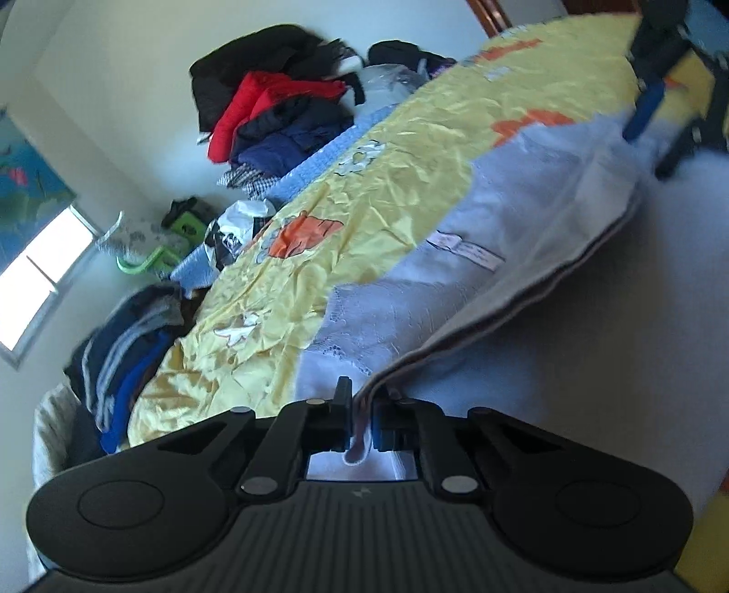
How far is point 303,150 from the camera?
129.4cm

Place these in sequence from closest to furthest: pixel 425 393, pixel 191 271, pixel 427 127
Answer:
pixel 425 393 < pixel 427 127 < pixel 191 271

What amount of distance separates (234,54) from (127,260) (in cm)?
124.7

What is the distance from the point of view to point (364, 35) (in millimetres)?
1530

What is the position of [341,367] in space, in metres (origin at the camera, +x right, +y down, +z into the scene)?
(-0.013, 0.044, 0.230)

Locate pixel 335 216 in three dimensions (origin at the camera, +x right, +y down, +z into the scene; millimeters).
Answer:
(-32, -112, 432)

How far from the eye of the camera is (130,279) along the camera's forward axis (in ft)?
5.820

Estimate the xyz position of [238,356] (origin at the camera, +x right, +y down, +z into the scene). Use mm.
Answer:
(-130, 56, 347)

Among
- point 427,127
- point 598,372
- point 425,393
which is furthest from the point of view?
point 427,127

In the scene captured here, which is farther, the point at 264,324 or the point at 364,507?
the point at 264,324

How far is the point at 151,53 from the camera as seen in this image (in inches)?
57.46

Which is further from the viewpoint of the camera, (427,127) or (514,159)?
(427,127)

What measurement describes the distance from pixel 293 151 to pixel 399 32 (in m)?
1.110

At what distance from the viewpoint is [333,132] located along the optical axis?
132.7 centimetres

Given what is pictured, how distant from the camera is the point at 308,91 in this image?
1296 millimetres

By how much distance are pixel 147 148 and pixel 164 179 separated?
11.03 inches

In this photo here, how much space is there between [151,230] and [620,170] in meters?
2.162

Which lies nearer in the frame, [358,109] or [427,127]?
[427,127]

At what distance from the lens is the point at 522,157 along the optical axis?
0.258 metres

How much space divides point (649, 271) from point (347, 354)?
0.200m

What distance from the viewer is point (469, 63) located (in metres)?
0.566

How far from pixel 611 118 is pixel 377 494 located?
1.078 ft

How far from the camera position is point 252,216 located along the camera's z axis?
666 millimetres
